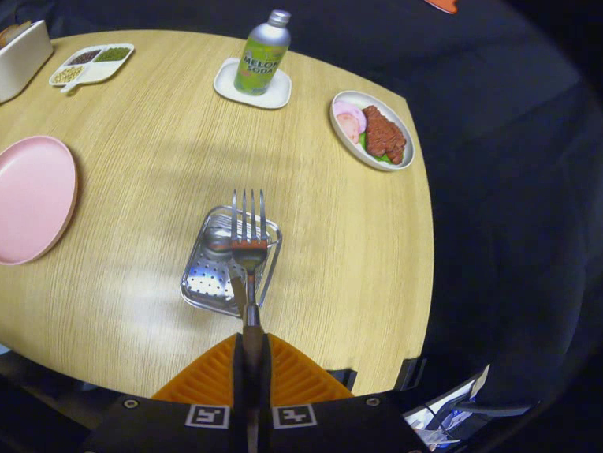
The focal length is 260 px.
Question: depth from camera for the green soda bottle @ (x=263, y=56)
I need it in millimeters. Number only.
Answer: 286

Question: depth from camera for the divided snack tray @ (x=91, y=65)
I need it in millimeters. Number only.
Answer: 271

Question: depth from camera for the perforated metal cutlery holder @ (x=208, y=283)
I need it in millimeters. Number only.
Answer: 281

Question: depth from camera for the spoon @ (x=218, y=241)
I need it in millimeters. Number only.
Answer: 289

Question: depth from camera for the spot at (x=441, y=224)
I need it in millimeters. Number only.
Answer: 494

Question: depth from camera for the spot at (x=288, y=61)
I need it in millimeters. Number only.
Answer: 456

